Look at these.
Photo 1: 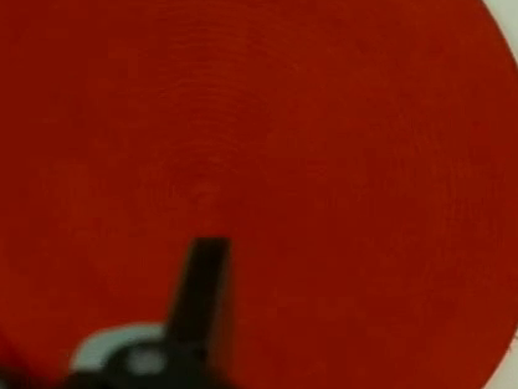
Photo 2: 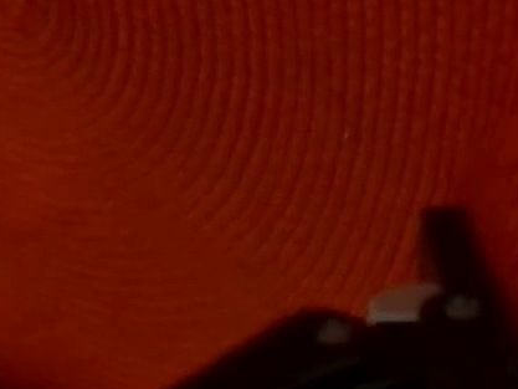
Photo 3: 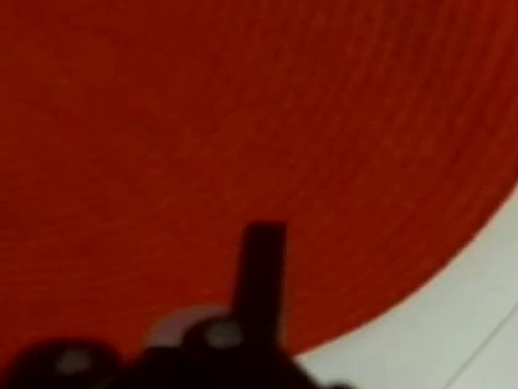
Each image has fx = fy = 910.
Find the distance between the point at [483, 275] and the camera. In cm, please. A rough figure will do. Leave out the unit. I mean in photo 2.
14
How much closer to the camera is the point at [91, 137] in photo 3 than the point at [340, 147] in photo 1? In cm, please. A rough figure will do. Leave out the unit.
24
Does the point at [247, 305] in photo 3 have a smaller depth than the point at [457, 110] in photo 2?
Yes
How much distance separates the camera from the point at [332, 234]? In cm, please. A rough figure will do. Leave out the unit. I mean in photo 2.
20
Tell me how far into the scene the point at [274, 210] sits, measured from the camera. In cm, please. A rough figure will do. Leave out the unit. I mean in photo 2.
21
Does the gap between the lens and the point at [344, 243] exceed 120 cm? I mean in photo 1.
No
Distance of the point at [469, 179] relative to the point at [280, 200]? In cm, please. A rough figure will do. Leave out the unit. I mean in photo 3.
5
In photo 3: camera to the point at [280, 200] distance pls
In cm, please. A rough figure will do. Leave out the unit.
26
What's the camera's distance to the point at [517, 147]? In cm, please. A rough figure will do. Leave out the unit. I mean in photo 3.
23
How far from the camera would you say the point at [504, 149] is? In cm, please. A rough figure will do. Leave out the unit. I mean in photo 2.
16
